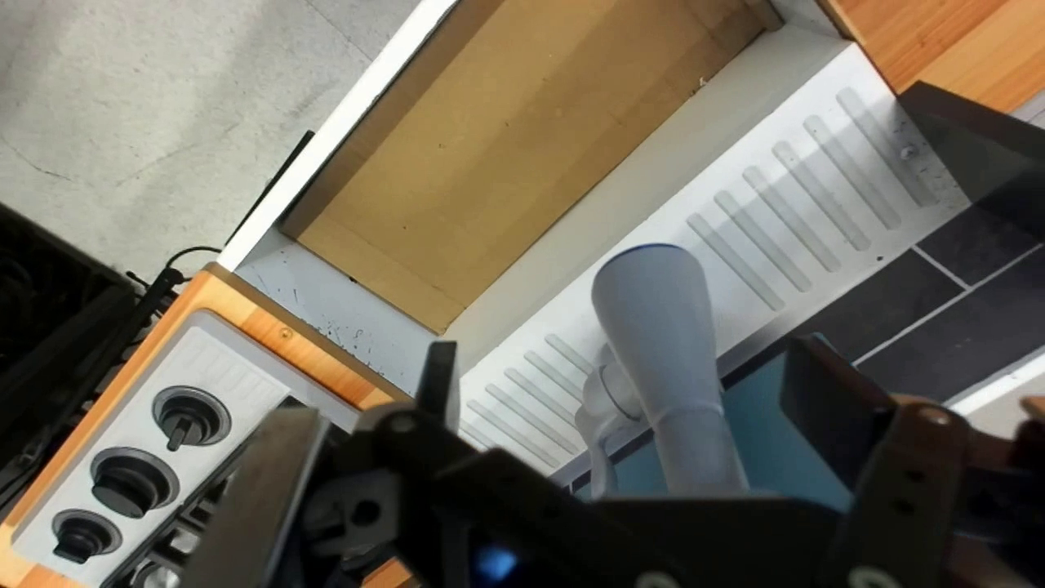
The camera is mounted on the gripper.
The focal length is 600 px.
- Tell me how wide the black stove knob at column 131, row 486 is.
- 4.9 cm
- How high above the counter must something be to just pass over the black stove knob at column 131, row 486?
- 4.3 cm
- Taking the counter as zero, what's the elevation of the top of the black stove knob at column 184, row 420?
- 4.0 cm
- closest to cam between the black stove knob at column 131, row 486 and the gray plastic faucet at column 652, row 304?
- the gray plastic faucet
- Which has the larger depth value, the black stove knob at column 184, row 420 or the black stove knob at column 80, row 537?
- the black stove knob at column 80, row 537
